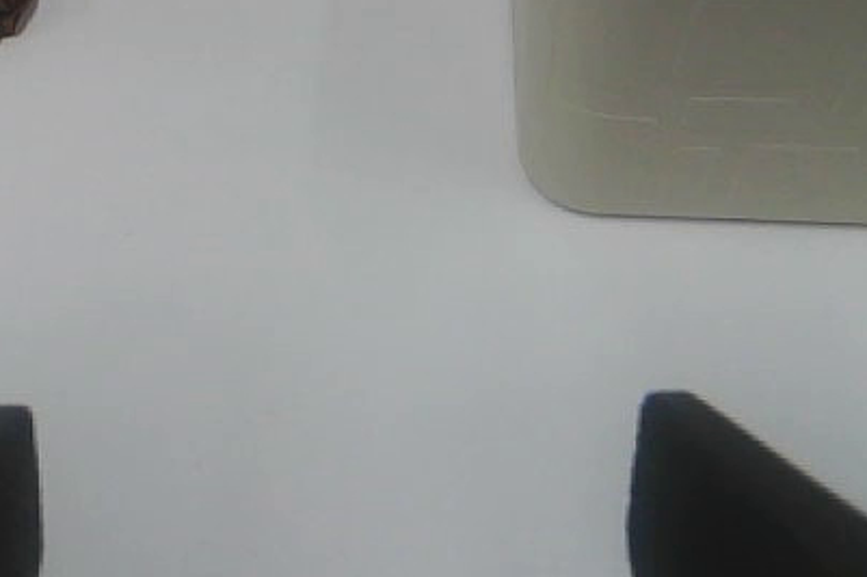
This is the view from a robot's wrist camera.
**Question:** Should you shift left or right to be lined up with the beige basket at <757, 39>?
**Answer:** Right

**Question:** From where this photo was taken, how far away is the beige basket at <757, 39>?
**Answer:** 35.1 centimetres

